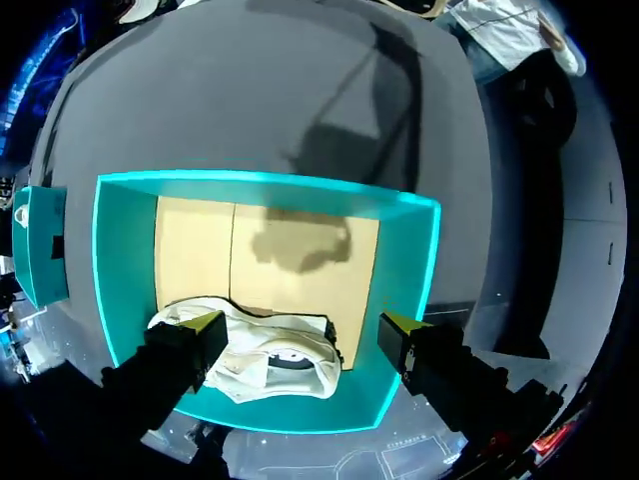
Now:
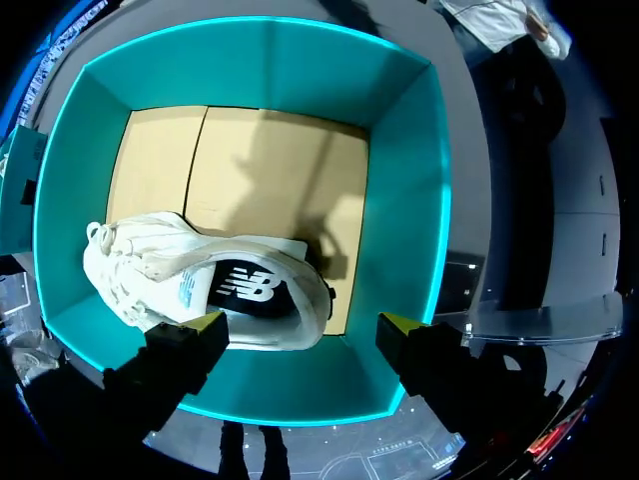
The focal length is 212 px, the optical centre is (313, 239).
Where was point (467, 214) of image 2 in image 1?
[461, 271]
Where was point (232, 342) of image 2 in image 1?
[281, 390]
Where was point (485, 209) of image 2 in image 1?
[481, 261]
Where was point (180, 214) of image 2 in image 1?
[227, 298]
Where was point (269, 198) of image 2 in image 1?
[297, 285]
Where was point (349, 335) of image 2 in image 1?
[355, 371]
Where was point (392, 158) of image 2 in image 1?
[392, 265]
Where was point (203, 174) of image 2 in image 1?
[242, 266]
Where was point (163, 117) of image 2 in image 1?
[192, 208]
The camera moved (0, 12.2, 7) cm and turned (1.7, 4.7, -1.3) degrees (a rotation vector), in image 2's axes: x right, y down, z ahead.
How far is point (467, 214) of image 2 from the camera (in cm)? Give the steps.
Same point in image 1: (461, 271)
Lens distortion: too large to triangulate
Estimated depth ≈ 28.8 cm
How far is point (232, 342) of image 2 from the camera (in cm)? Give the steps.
Same point in image 1: (281, 390)
Lens distortion: too large to triangulate
Estimated depth ≈ 14.1 cm
